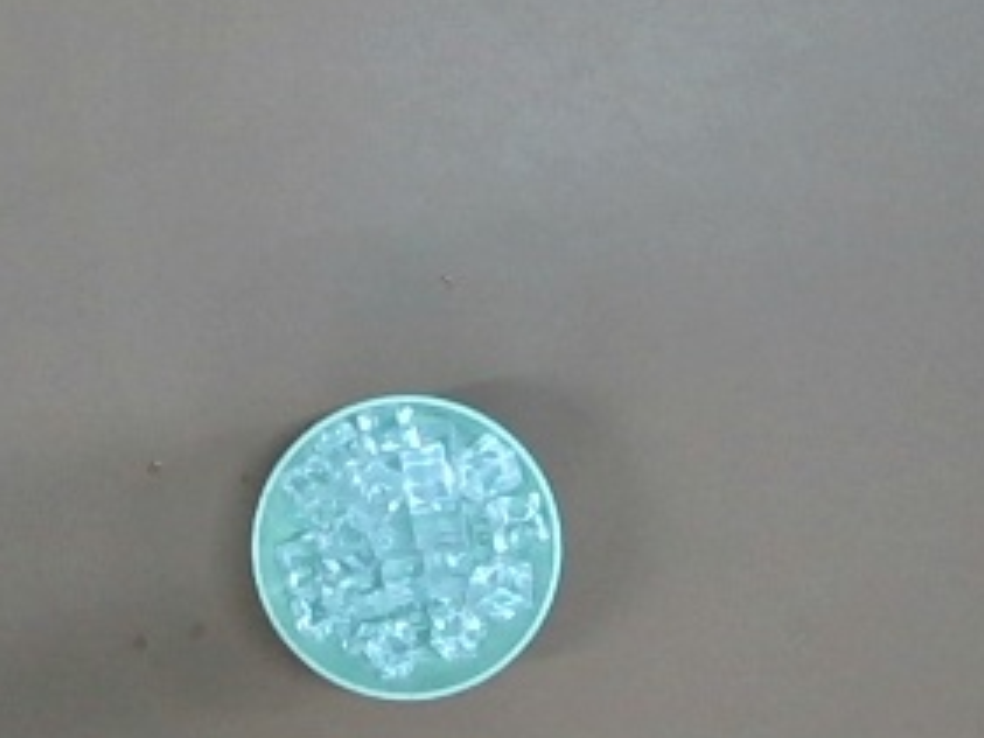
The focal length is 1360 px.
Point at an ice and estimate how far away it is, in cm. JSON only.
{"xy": [411, 550], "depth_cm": 60.4}
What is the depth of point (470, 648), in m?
0.602
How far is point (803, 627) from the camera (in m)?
0.646
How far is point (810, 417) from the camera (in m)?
0.640
